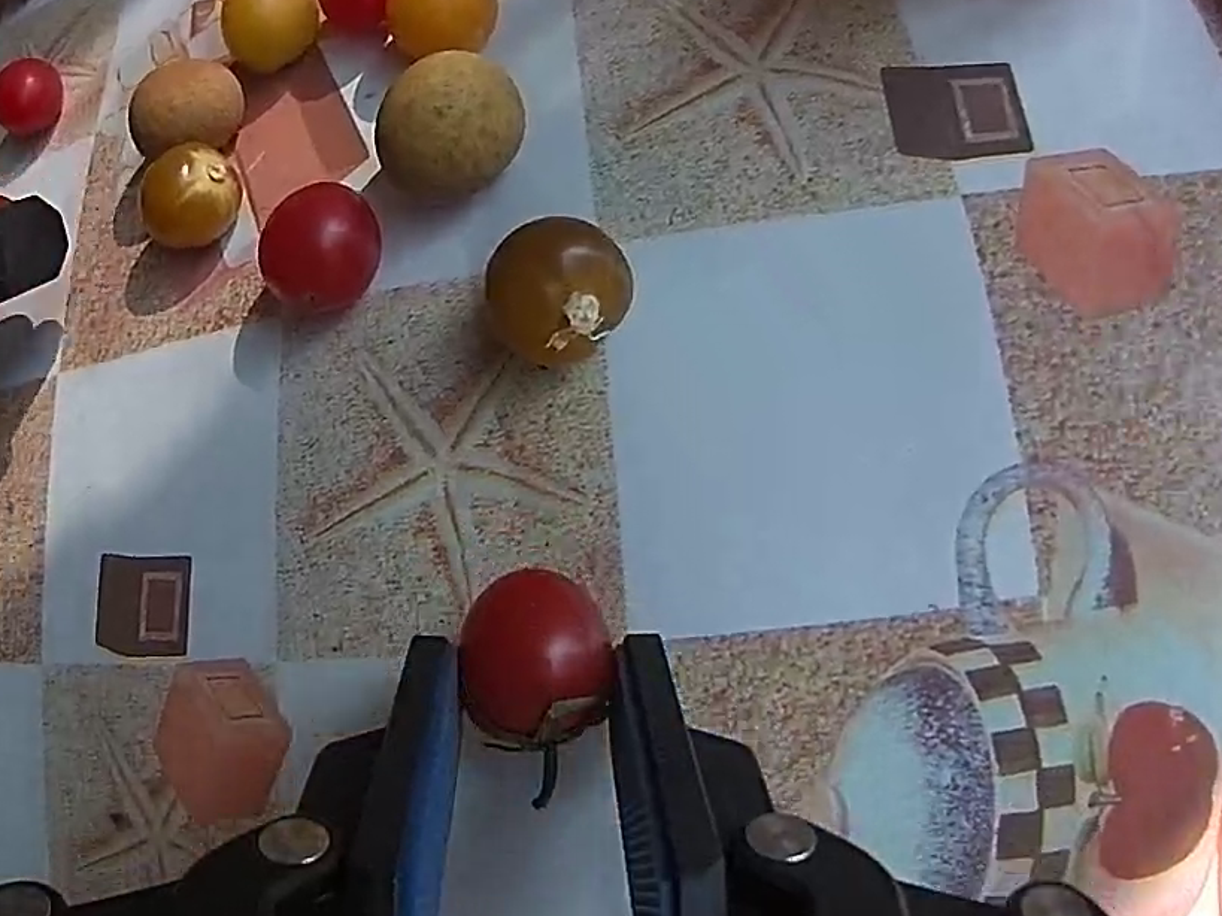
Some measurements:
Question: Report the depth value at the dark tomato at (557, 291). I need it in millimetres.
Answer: About 133 mm.

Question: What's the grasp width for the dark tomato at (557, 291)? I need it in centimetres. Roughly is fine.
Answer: About 2 cm.

